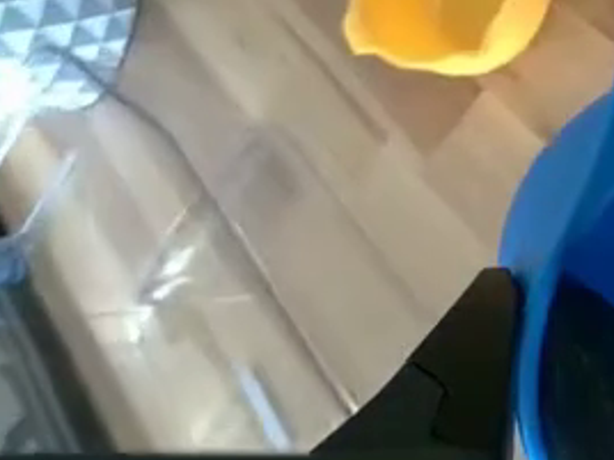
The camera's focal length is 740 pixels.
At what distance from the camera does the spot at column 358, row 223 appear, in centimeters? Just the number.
32.2
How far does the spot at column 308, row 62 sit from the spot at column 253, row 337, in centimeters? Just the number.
13.0
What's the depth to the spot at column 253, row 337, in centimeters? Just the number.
36.1
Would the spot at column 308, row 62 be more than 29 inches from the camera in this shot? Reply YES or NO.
NO
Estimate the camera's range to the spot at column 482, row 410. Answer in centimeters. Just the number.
6.4
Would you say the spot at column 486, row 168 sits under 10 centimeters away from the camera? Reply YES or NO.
NO
